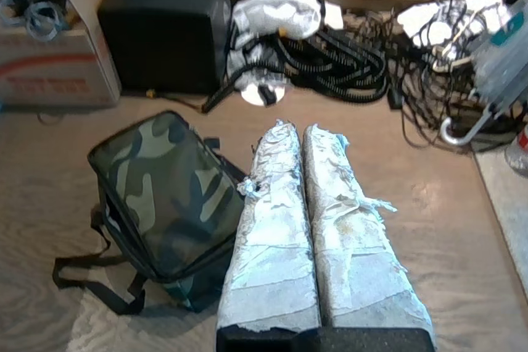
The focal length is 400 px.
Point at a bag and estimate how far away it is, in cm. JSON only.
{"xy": [166, 212], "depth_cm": 66.5}
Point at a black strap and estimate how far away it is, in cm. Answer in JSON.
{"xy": [87, 261], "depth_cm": 78.9}
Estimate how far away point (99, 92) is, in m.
0.995
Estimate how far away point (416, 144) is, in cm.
96.6
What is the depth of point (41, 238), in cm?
81.8
